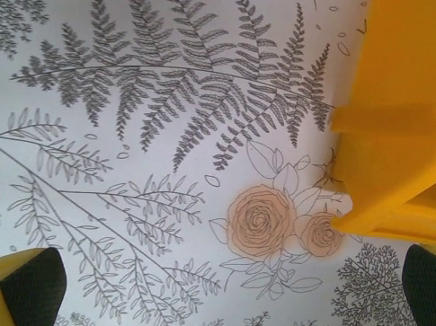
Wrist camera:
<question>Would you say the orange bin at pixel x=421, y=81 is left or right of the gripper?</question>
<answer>Right, judging by the image.</answer>
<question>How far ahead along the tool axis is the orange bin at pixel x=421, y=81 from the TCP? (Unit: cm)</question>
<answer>About 7.6 cm.</answer>
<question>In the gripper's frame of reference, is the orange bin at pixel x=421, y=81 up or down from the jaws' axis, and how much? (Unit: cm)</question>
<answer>Estimate: 2.7 cm up.</answer>
